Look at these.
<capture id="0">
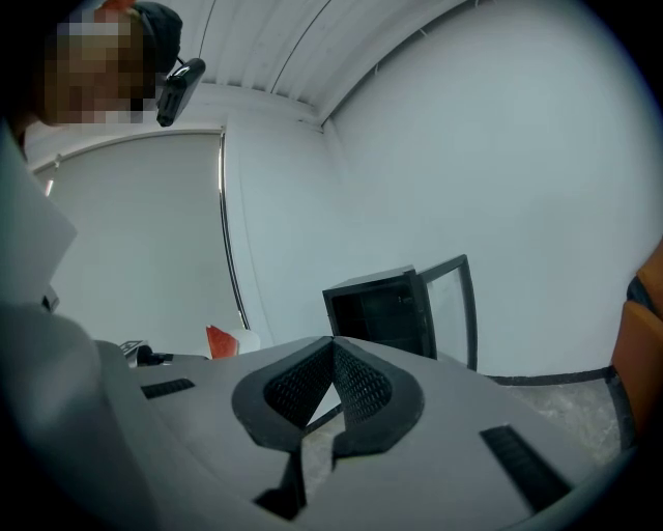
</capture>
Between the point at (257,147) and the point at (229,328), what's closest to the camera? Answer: the point at (229,328)
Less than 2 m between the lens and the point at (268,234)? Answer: yep
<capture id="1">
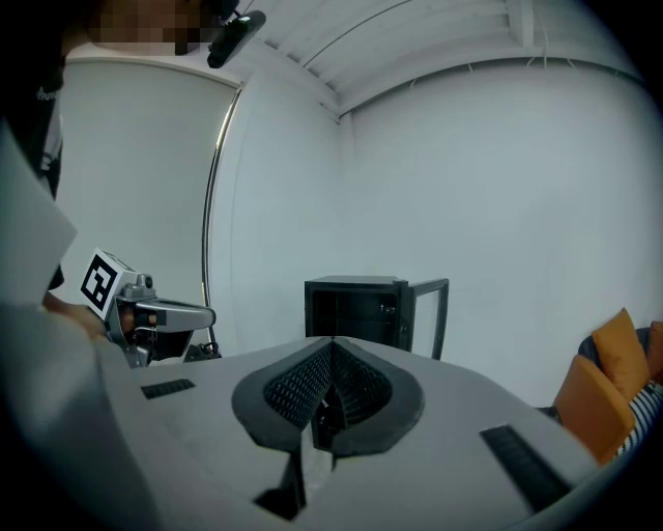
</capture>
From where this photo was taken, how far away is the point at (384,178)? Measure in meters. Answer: ~1.143 m
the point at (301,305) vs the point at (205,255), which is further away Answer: the point at (301,305)
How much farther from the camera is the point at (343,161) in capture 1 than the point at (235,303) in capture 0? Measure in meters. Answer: 0.423 m
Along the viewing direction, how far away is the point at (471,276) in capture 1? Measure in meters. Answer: ~0.775 m
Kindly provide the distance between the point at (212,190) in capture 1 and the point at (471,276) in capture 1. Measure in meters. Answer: ~1.627 m
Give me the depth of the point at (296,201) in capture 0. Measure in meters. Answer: ~1.177 m
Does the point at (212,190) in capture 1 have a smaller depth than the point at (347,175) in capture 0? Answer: yep
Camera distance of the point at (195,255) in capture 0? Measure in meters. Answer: ~0.856 m
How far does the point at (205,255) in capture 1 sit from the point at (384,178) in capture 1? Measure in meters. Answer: ~1.372 m
